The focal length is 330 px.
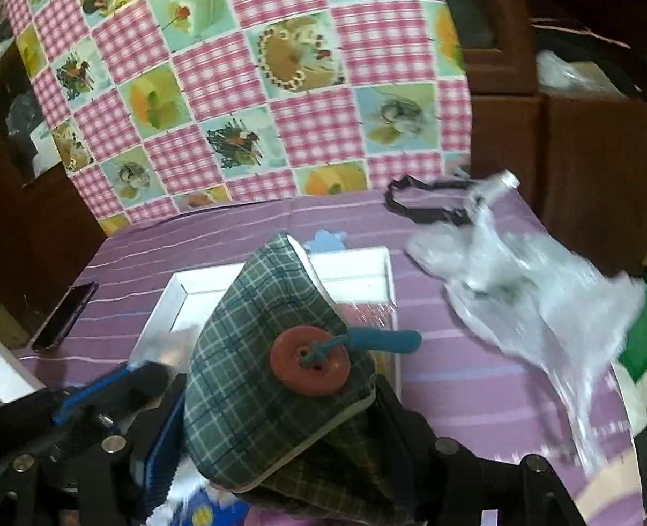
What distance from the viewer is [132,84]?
426mm

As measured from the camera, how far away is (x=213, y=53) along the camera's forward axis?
39.7cm

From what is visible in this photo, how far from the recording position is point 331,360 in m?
0.094

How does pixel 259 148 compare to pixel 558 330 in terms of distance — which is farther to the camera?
pixel 259 148

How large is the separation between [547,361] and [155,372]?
0.869 ft

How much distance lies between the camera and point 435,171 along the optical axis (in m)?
0.514

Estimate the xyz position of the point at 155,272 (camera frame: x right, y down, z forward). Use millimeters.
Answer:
(-270, 11, 485)

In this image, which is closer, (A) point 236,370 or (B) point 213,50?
(A) point 236,370

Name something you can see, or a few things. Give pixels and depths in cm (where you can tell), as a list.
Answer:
- crumpled clear bag [524,282]
- green plaid pouch [277,373]: 8.9 cm
- white tray [352,271]: 37.0 cm
- purple striped table [470,389]: 24.2 cm
- red button [310,365]: 9.1 cm

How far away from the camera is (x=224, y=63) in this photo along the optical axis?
0.407 metres

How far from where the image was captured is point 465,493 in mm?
54

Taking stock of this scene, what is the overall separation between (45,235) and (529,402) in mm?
1096

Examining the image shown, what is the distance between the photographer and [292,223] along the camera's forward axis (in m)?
0.501

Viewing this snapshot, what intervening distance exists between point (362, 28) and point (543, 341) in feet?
1.361

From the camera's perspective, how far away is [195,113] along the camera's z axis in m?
0.466

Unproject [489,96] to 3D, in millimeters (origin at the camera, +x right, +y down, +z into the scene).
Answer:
(263, -260, 417)

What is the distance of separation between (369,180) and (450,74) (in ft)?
0.744

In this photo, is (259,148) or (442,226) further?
(259,148)
